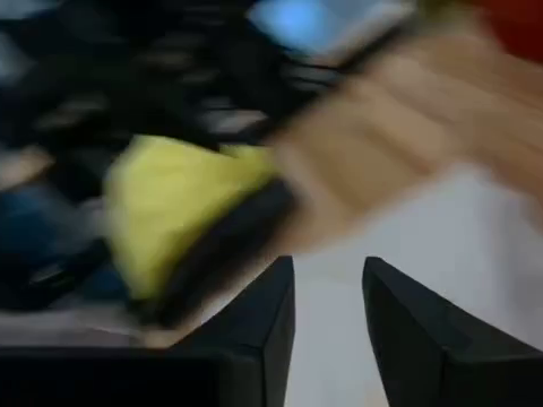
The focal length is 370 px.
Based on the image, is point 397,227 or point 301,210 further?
point 301,210

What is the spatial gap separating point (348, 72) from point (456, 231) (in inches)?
15.07

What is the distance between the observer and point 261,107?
0.656 m

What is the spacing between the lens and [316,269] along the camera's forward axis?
1.268 ft

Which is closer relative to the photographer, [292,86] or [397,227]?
[397,227]

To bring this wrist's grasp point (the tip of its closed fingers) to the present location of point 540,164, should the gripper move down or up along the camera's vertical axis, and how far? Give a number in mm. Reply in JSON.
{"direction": "up", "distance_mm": 54}

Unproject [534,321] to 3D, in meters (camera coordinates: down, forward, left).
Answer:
(0.082, 0.242, -0.182)

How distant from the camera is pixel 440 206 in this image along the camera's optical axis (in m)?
0.345

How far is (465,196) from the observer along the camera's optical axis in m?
0.336

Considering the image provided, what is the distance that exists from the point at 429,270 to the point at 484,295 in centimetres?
4.9

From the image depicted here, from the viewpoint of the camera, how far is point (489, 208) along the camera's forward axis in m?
0.313

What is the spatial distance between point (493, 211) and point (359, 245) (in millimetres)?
127

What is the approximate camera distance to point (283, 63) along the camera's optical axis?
0.639 m

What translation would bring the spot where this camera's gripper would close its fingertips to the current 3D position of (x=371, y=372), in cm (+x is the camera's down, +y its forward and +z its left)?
(11.5, 17.8, -6.2)

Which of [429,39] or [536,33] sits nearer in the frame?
[536,33]

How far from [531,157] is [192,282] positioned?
372mm

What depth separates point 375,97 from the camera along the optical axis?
20.59 inches

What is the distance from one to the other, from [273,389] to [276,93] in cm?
62.2

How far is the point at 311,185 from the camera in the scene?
18.94 inches

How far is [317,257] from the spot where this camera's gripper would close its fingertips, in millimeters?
292

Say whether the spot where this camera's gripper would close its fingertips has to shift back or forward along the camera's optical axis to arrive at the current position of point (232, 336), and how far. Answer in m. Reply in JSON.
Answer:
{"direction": "back", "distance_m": 0.047}

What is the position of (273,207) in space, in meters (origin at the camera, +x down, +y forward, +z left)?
(0.005, 0.445, -0.003)

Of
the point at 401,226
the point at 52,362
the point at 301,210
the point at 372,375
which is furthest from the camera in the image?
the point at 301,210

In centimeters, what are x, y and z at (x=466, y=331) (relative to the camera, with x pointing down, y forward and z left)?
(2.2, 6.0, -3.3)

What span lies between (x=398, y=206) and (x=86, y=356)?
371 millimetres

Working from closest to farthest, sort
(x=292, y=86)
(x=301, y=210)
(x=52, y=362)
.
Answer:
(x=52, y=362), (x=301, y=210), (x=292, y=86)

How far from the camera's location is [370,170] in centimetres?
43.5
